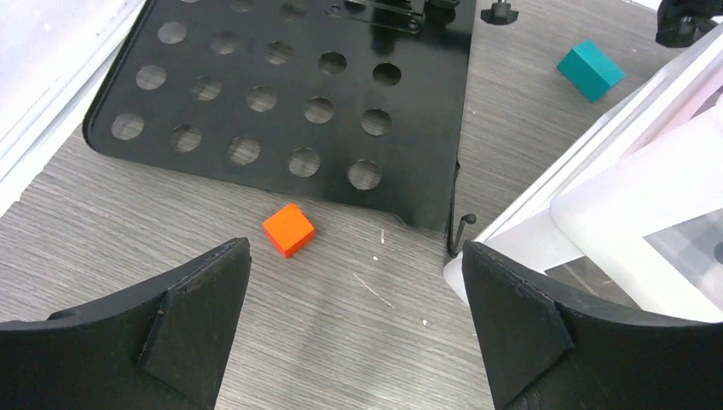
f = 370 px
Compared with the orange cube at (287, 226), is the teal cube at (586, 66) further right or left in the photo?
right
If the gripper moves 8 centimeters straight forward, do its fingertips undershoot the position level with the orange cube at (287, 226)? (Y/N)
N
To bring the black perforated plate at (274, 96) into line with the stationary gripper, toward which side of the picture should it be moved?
right
